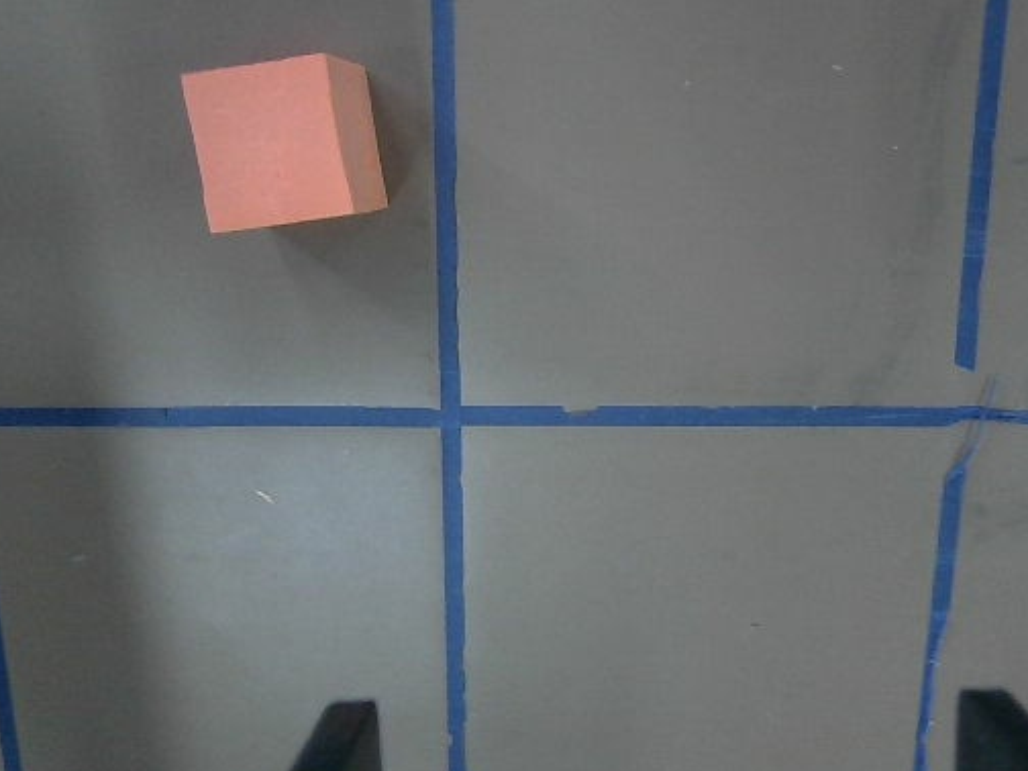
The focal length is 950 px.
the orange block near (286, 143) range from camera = 37.0 cm
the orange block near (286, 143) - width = 7.7 cm
